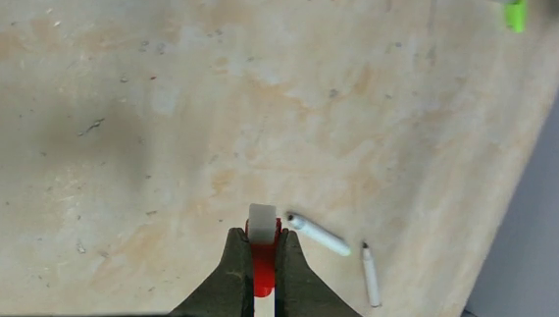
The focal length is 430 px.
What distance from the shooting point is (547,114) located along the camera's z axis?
0.564m

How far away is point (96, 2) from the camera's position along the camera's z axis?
0.477 ft

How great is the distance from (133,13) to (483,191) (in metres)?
0.459

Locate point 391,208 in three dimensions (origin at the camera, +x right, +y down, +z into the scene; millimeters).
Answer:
(92, 41, 351)

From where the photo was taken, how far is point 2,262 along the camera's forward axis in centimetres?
15.1

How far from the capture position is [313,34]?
222 millimetres

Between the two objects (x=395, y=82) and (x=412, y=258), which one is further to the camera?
(x=412, y=258)

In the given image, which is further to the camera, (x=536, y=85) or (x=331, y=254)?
(x=536, y=85)

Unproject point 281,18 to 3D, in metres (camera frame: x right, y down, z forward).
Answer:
(0.001, -0.066, 0.204)

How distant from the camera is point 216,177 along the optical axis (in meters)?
0.209

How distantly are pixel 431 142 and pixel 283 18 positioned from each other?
205 mm

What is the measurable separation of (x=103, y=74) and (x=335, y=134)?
0.487 ft

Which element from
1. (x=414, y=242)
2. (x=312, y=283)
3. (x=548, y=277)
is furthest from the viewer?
(x=548, y=277)

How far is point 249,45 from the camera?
19.7 centimetres

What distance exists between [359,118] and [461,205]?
0.817 feet

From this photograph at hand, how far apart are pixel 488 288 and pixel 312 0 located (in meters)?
0.628

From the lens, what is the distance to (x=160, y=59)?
16.8 cm

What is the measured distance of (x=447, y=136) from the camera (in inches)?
14.83

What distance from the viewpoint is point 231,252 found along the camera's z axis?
4.45 inches

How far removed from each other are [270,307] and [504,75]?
1.365 ft

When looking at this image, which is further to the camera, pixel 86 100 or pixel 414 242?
pixel 414 242

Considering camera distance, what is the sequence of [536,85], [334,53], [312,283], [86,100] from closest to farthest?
[312,283]
[86,100]
[334,53]
[536,85]

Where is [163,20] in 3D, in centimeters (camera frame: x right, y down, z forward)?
(-4.5, -5.3, 16.4)
